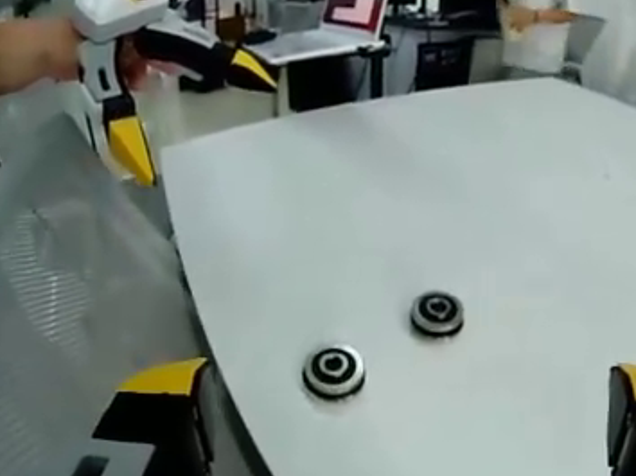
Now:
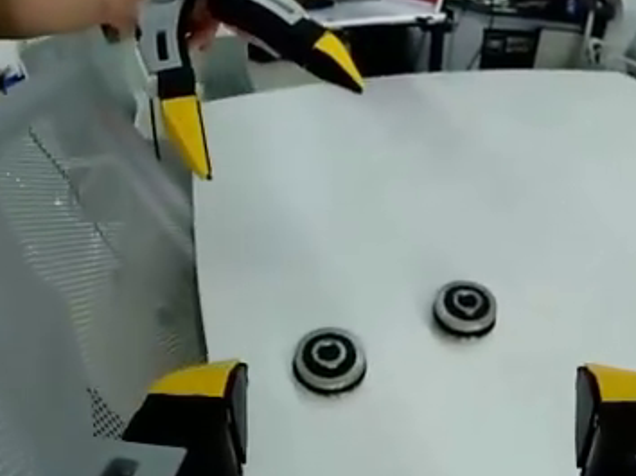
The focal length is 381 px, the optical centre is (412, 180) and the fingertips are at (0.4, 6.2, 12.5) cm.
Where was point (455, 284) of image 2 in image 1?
[427, 294]
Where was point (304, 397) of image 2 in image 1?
[315, 404]
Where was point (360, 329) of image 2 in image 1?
[350, 341]
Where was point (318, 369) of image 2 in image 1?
[326, 378]
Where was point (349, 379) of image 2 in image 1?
[352, 385]
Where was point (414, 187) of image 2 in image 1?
[374, 211]
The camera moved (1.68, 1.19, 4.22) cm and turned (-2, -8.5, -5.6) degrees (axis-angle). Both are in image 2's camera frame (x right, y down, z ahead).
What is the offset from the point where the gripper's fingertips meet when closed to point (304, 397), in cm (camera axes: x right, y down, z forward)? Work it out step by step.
Same point in image 1: (315, 404)
Lens distortion: too large to triangulate
Estimated depth ≈ 18.9 cm
Right of the camera ≈ -6.3 cm
Down from the camera ≈ 12.6 cm
From the fingertips = (right, down, depth) − fingertips = (-6.3, 12.6, 18.9) − (0.4, 6.2, 12.5) = (-6.7, 6.4, 6.4) cm
Would closing now pinch that exact spot? no
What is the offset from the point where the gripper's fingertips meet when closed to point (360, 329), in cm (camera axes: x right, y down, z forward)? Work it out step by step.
Same point in image 1: (350, 341)
Lens distortion: too large to triangulate
Estimated depth ≈ 23.7 cm
Right of the camera ≈ -3.4 cm
Down from the camera ≈ 9.9 cm
From the fingertips = (right, down, depth) − fingertips = (-3.4, 9.9, 23.7) − (0.4, 6.2, 12.5) = (-3.8, 3.7, 11.2) cm
Would closing now pinch that exact spot? no
